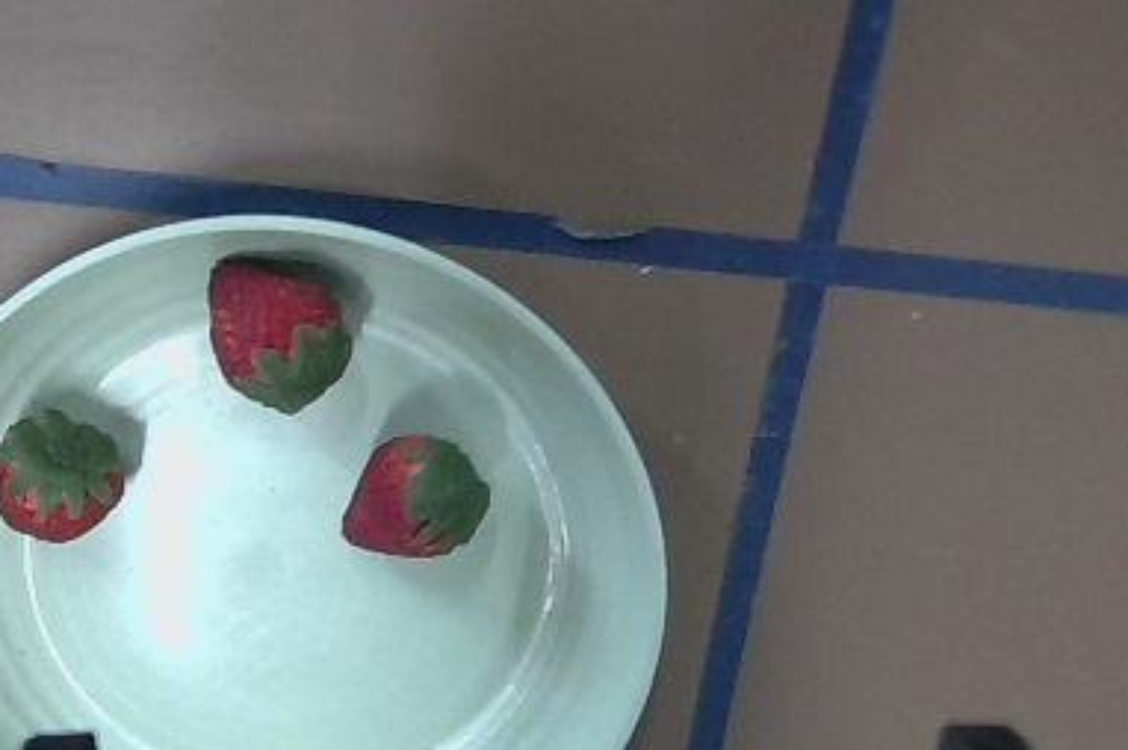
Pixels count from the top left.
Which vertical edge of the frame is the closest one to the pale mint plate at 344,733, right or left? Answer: left
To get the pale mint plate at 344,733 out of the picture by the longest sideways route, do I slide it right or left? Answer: right
